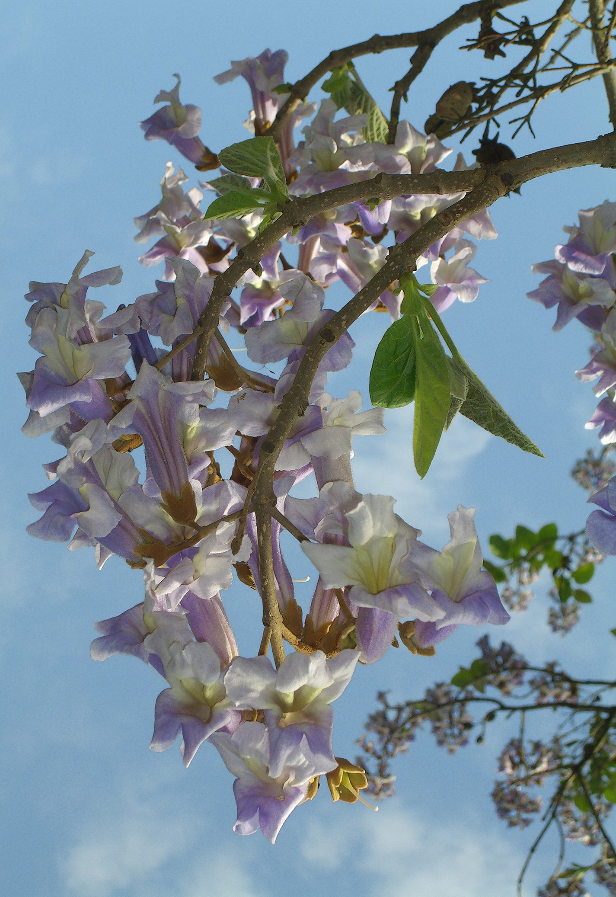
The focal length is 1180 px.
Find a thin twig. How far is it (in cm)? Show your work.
Position in the image: (268, 581)
Edges: (259, 502), (277, 667)
Span in the image = sqrt((277 - 259)^2 + (667 - 502)^2) = 166 px
Real span ≈ 5.9 cm
Depth = focal length * real span / span in the image = 1180 * 5.9 / 166 = 41.9 cm
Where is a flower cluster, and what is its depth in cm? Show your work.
Position in the image: (231, 416)
Edges: (236, 66), (268, 836)
Span in the image = sqrt((268 - 236)^2 + (836 - 66)^2) = 771 px
Real span ≈ 28.9 cm
Depth = focal length * real span / span in the image = 1180 * 28.9 / 771 = 44.2 cm
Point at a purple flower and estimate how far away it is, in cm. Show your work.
Position in the image: (188, 691)
Edges: (174, 615), (188, 764)
Span in the image = sqrt((188 - 174)^2 + (764 - 615)^2) = 150 px
Real span ≈ 5.3 cm
Depth = focal length * real span / span in the image = 1180 * 5.3 / 150 = 41.7 cm
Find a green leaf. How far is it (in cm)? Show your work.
Position in the image: (429, 394)
Edges: (425, 475), (427, 317)
Span in the image = sqrt((427 - 425)^2 + (475 - 317)^2) = 158 px
Real span ≈ 6.1 cm
Depth = focal length * real span / span in the image = 1180 * 6.1 / 158 = 45.6 cm
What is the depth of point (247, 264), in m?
0.450
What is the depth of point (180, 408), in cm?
44.9
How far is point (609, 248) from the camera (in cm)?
56.9
